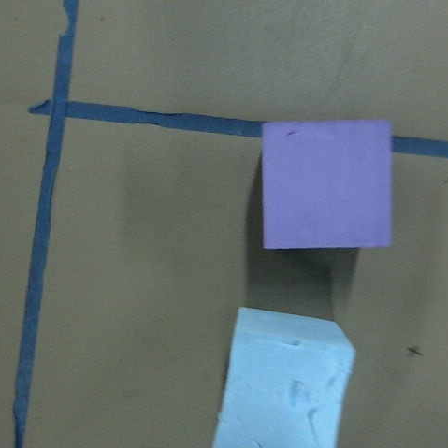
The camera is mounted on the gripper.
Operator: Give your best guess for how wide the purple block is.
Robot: 6.0 cm
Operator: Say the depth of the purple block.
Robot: 20.3 cm
